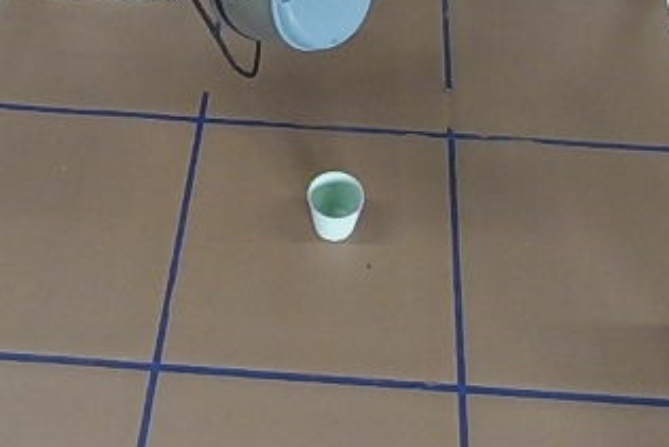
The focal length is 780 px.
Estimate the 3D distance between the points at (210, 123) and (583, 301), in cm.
61.5
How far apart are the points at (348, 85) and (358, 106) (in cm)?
5.0
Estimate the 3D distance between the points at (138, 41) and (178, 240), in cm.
40.1
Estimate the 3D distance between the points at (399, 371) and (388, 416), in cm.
5.9
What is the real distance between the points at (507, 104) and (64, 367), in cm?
77.8
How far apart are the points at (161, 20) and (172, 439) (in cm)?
71.9
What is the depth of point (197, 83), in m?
1.298
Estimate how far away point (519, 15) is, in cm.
139.2
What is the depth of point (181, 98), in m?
1.274
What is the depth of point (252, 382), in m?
1.010
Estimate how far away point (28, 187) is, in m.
1.184
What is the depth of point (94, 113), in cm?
126.0
